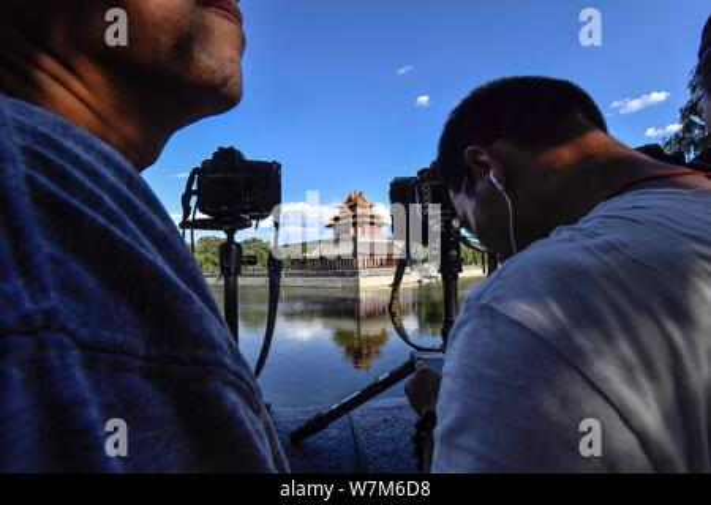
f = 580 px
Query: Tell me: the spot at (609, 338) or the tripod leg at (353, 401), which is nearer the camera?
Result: The spot at (609, 338)
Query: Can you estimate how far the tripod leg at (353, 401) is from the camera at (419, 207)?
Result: 38.7 centimetres
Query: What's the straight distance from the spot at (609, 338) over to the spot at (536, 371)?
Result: 6.0 centimetres
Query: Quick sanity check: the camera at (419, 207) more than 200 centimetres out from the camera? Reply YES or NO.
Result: NO
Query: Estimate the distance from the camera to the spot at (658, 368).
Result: 43.2 centimetres
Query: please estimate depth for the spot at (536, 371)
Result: 42.9 centimetres
